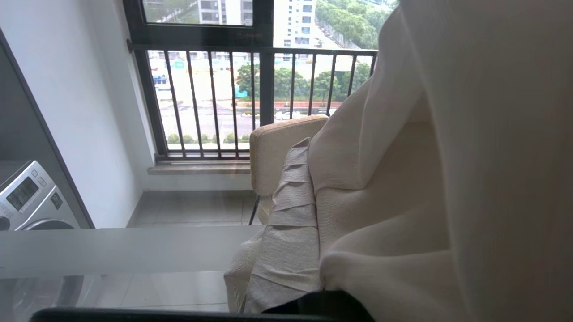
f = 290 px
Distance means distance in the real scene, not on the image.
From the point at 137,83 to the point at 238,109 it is 0.55 m.
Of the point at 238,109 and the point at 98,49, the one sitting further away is the point at 238,109.
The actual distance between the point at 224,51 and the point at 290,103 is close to 0.46 m.
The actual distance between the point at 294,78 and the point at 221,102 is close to 0.44 m.
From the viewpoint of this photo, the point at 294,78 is 1.65 m away.
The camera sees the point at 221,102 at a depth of 1.69 m.
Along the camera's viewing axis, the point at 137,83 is 1.52 m out.
